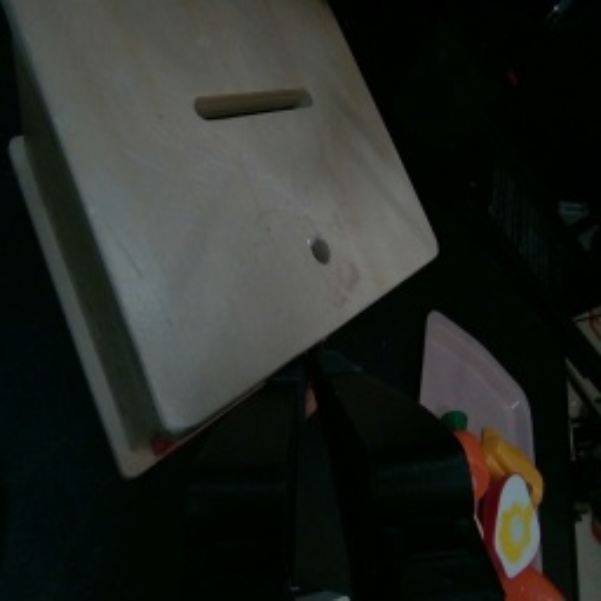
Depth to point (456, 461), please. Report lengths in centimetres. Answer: 7.2 cm.
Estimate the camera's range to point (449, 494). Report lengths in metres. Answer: 0.071 m.
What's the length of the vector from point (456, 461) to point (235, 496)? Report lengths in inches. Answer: 1.7 in.
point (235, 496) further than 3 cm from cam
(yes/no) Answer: Yes.
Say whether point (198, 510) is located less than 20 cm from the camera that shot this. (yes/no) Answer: Yes.
